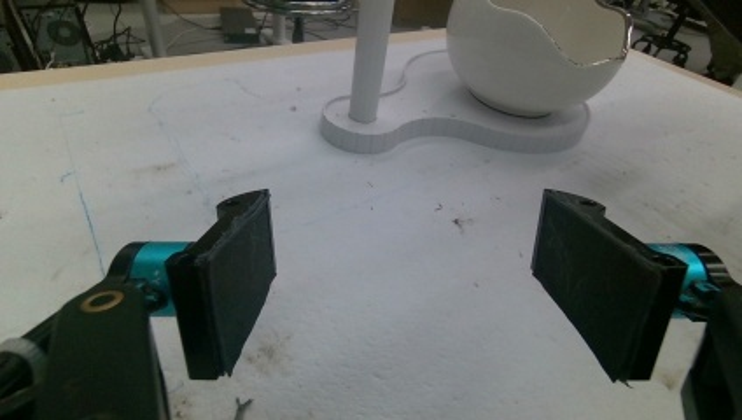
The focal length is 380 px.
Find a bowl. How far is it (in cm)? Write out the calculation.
Location: (529, 60)
Edges: (450, 58), (625, 58)
Apparent size = 625 - 450 = 175 px
Actual size ≈ 12.4 cm
Distance = focal length × actual size / apparent size = 380 × 12.4 / 175 = 26.9 cm
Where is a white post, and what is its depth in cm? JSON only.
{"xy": [373, 53], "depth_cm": 24.1}
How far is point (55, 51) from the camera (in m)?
1.234
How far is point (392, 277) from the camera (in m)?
0.188
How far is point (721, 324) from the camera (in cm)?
6.2
